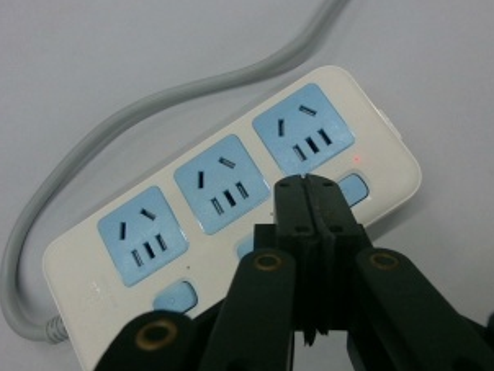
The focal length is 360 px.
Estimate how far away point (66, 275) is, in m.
0.16
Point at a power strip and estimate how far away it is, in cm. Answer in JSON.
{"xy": [161, 244], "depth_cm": 15.5}
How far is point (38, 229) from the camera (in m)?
0.20
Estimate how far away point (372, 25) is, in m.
0.19
